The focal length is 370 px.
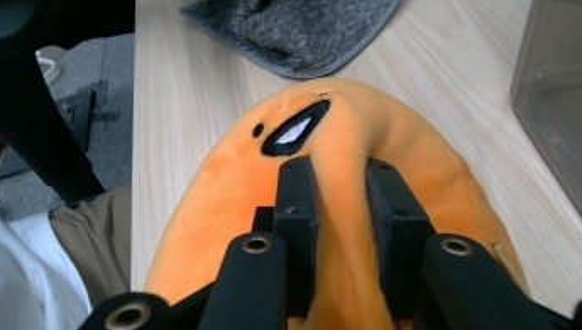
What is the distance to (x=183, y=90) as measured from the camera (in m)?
0.28

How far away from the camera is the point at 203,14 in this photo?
32.5cm

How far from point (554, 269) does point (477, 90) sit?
116 millimetres

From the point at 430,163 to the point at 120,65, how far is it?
1.57 m

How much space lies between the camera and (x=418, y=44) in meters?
0.26

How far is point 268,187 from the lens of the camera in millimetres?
110

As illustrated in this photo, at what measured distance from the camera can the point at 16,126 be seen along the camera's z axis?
0.40 meters

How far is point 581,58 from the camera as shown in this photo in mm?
148

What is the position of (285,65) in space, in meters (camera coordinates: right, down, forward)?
(-0.004, -0.072, 0.264)

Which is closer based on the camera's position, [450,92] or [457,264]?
[457,264]

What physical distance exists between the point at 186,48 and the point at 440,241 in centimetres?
29.4

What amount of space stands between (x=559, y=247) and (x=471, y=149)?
6.5cm

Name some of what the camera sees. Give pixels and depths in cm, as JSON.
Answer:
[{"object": "plush", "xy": [362, 131], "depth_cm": 11.2}]

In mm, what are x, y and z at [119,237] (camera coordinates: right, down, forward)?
(-147, 62, 319)

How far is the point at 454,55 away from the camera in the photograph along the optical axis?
0.25 meters

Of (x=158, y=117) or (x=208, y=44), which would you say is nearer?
(x=158, y=117)

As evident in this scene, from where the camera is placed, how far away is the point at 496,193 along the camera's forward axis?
19.1 cm
